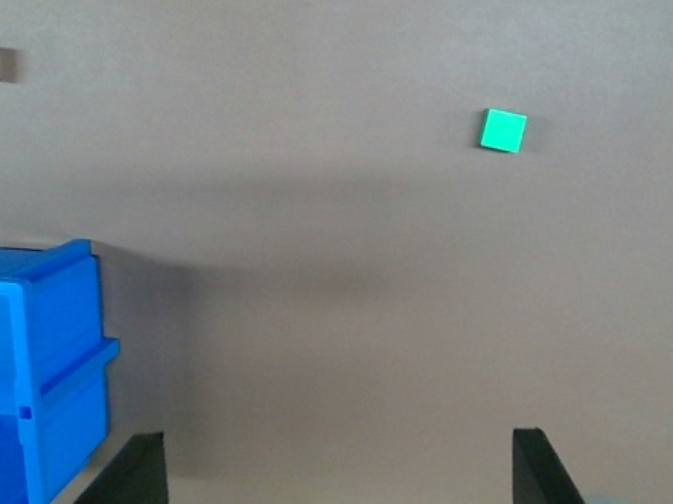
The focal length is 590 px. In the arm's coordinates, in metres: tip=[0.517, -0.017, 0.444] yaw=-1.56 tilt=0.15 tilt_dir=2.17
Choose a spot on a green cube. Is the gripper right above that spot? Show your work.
Green cube: pixel (503, 131)
Spot straight below the gripper: (421, 197)
Gap right in the picture ≈ 0.078 m
Gap up in the picture ≈ 0.066 m
Picture right, in the arm's axes = (cos(yaw), sin(yaw)) = (cos(-1.56), sin(-1.56)) = (0.011, -1.000)
Picture up, in the arm's axes = (-sin(yaw), cos(yaw)) = (1.000, 0.011)
Move = gap right · picture right + gap up · picture up = 0.078 · (0.011, -1.000) + 0.066 · (1.000, 0.011) = (0.067, -0.077) m
Goal = tip + move = (0.517, -0.017) + (0.067, -0.077) = (0.584, -0.094) m
Length of the move = √(0.067² + (-0.077)²) = 0.102 m
Lined up (within 0.02 m)? 0.102 ≥ 0.02, so no
